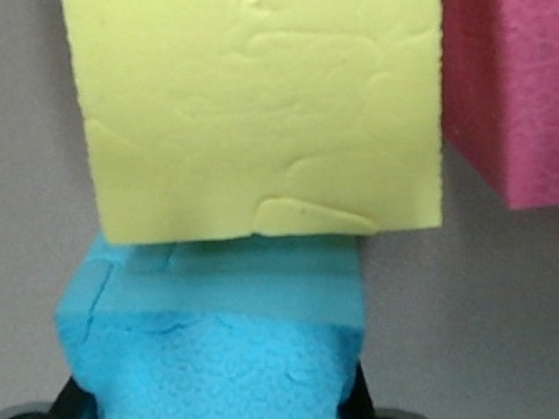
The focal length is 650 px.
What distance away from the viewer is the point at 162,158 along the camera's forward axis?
4.51 inches

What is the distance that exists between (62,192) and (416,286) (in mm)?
105

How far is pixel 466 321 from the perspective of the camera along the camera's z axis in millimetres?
196

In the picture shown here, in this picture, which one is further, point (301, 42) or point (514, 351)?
point (514, 351)

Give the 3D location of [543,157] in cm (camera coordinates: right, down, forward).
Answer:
(4.6, -0.9, 11.3)

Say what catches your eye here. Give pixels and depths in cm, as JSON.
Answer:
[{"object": "yellow block", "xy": [250, 65], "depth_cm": 10.8}, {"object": "light blue block", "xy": [220, 386], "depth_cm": 12.8}]

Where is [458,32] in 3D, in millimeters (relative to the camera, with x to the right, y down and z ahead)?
(35, -35, 125)

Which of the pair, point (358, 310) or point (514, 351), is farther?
point (514, 351)

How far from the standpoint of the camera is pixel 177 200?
0.118 m

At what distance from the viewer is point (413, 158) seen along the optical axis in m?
0.114

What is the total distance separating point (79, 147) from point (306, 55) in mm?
91

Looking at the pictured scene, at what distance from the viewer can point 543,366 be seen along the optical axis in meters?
0.201

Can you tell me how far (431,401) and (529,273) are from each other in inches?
2.01

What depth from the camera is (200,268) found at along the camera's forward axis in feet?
0.434

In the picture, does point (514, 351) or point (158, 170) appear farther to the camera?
point (514, 351)

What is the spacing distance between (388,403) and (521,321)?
48 mm

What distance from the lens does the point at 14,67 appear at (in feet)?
0.548

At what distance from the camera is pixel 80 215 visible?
18.3 cm
